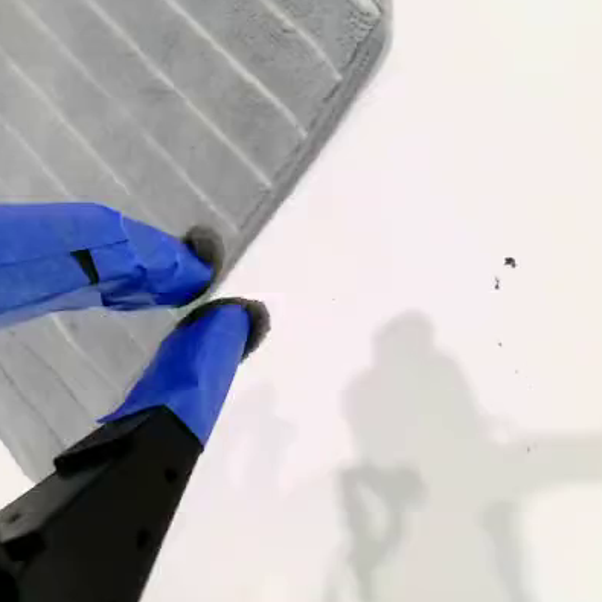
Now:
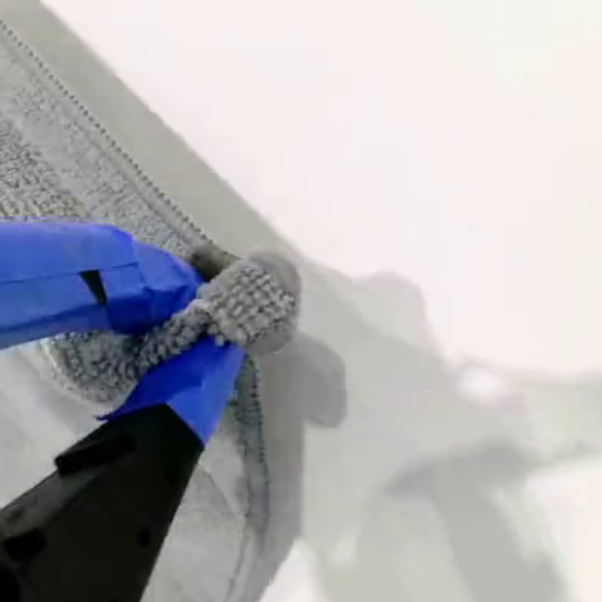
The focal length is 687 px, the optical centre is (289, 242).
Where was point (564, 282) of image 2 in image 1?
[507, 141]
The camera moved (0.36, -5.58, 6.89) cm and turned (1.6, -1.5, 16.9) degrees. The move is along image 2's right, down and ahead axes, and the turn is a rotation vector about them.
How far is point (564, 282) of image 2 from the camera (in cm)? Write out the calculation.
In image 1: (507, 141)
Lens distortion: small
Corrected for the turn = (507, 141) rotated by (-1.6, 1.5, -16.9) degrees = (489, 98)
Parallax in y = 98 - 282 = -184 px
Pixels from centre = 98 - 242 = -144 px
Depth = (focal length · move down - pixels from centre · move ahead) / parallax = (687 · (-5.58) - (-144) · 6.89) / (-184) = (-3833.46 - (-992.16)) / (-184) = -2841.3 / (-184) = 15.4 cm
